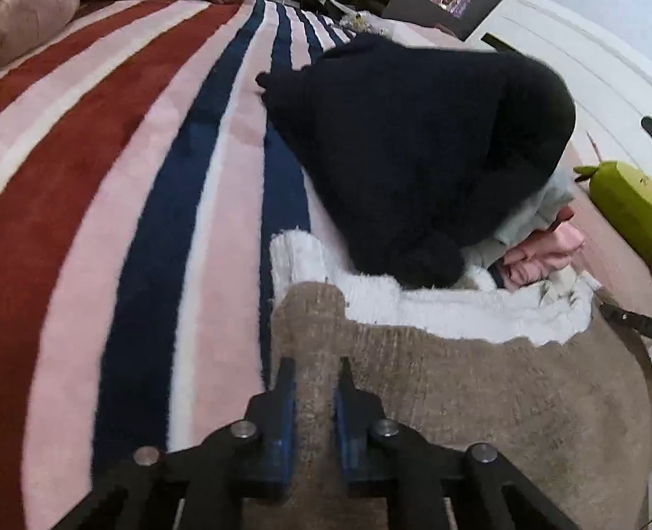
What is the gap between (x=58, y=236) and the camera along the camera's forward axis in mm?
123

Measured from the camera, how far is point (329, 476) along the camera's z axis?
0.090 metres

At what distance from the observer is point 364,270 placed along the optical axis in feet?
0.640

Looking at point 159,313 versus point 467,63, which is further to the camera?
point 467,63

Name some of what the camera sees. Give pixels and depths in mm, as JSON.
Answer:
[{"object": "striped blanket", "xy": [80, 193], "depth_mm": 143}]

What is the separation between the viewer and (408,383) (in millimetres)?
135

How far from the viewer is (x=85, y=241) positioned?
5.12 inches

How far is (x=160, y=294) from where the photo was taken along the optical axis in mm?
134

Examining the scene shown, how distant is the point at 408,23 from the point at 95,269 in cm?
139.0

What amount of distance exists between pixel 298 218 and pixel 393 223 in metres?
0.062

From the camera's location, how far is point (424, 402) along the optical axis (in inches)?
5.21

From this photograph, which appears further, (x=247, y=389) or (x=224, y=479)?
(x=247, y=389)

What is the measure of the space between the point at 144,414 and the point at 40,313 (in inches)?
2.71

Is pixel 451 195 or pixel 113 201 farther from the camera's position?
pixel 451 195

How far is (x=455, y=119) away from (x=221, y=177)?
0.154 metres

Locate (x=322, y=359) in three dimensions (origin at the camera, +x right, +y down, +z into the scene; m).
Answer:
(-0.001, 0.036, 0.118)

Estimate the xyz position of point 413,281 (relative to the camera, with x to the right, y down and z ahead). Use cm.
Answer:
(5.5, 1.0, 19.6)

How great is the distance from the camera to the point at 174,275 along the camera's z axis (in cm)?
14.3
